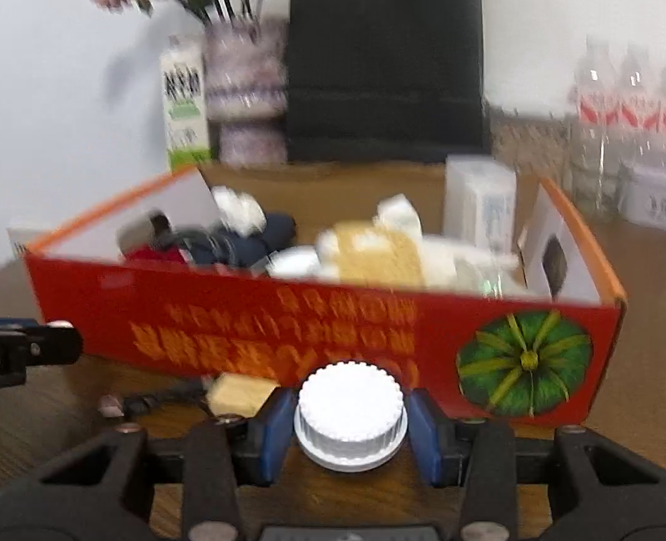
the green pumpkin seen at (x=525, y=364) distance to camera: 18.6 cm
point-to-point distance the green pumpkin seen at (x=525, y=364)–the ribbed white lid seen at (x=350, y=416): 9.2 cm
the ribbed white lid seen at (x=350, y=416) depth estimate: 13.7 cm
depth at pixel (x=108, y=137): 88.2 cm
viewer distance to pixel (x=151, y=347): 24.4 cm
pixel (x=573, y=385) depth from viewpoint: 18.4 cm
